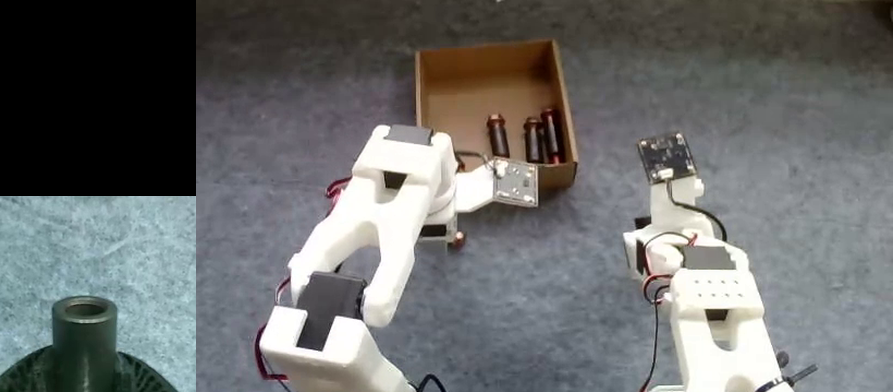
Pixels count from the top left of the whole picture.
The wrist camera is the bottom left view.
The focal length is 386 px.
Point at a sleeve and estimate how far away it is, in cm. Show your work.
Location: (83, 337)
Edges: (56, 363), (117, 362)
Span in pixels = √((117 − 56)² + (363 − 362)²) = 61 px
True span ≈ 1.7 cm
Depth = focal length × true span / span in pixels = 386 × 1.7 / 61 = 10.8 cm
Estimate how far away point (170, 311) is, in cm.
15.6
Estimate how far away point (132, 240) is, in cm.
15.7
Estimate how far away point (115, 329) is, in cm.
11.0
